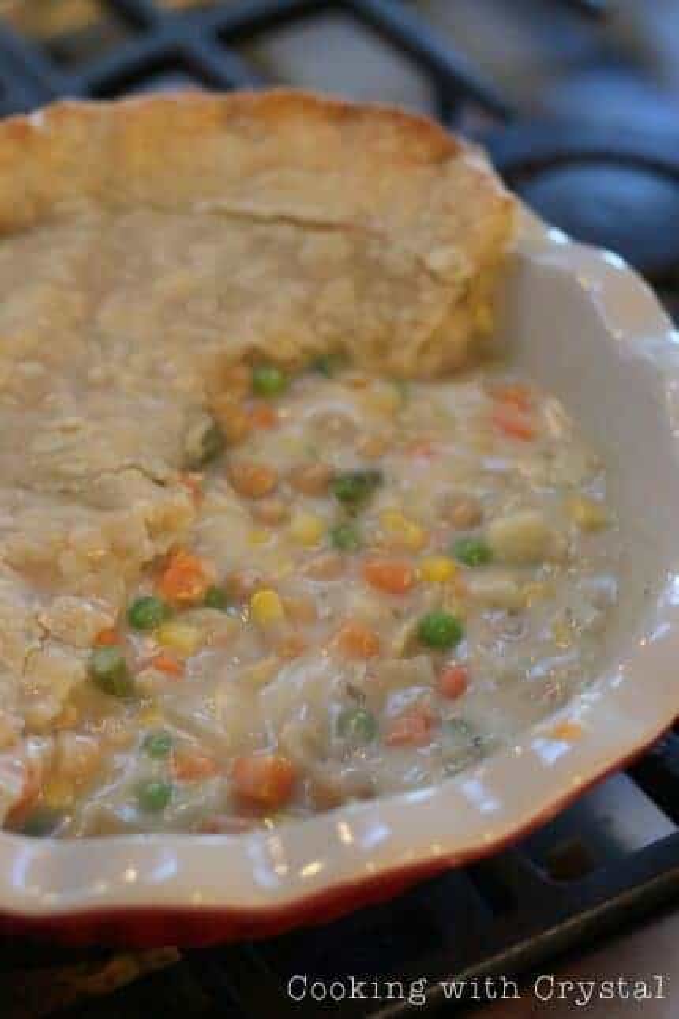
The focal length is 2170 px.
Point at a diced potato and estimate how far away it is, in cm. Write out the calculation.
Position in the image: (521, 537)
Opposite edges: (488, 537), (555, 537)
Apparent size = 555 - 488 = 67 px
Real size ≈ 1.4 cm
Depth = focal length * real size / apparent size = 2170 * 1.4 / 67 = 45.3 cm
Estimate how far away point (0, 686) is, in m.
0.41
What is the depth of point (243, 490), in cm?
47.4
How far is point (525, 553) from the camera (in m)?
0.46
